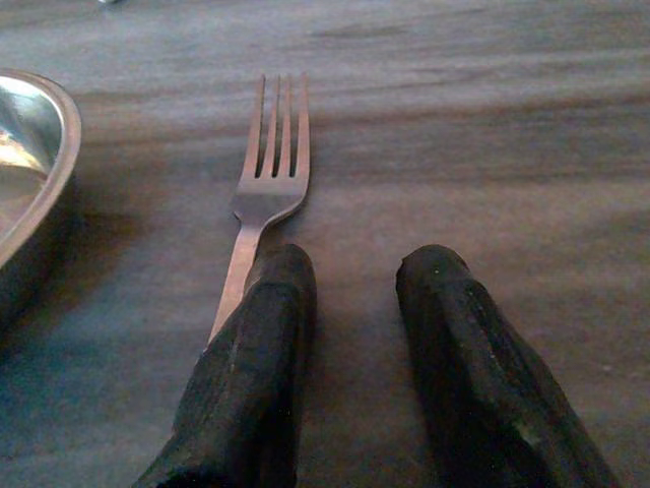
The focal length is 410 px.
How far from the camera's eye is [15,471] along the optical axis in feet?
0.276

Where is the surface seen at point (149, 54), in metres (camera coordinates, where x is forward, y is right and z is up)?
(0.206, -0.091, 0.092)

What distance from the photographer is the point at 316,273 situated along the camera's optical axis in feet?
0.363

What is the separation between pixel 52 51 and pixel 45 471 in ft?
0.720

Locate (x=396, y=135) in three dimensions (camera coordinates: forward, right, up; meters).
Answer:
(0.145, 0.024, 0.036)

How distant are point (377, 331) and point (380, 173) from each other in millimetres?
57

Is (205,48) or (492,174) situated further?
(205,48)

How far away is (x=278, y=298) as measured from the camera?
7.5 cm

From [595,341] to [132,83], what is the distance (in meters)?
0.203

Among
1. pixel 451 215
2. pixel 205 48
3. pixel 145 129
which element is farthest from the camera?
pixel 205 48

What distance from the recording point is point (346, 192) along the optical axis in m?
0.130

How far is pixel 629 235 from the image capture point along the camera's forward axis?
4.27 inches

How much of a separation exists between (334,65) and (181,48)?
84 millimetres

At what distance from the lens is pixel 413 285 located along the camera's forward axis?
91 millimetres

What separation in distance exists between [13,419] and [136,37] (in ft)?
0.659

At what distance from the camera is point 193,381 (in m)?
0.060

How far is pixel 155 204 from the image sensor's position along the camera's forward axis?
0.434 ft

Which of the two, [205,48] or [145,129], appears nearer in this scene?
[145,129]

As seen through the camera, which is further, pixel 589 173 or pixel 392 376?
pixel 589 173

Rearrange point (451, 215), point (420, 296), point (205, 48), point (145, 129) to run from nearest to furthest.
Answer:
1. point (420, 296)
2. point (451, 215)
3. point (145, 129)
4. point (205, 48)

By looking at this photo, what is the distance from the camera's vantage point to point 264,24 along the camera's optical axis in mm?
212

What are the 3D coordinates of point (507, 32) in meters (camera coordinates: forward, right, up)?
(0.183, 0.080, 0.092)

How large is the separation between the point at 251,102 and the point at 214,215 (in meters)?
0.062
